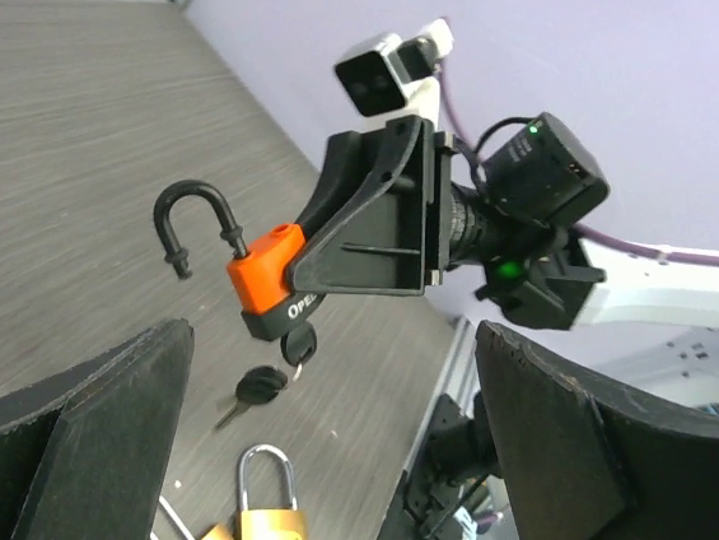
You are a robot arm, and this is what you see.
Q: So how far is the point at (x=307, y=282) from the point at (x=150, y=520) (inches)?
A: About 5.3 in.
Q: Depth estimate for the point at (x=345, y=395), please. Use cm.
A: About 58.0 cm.
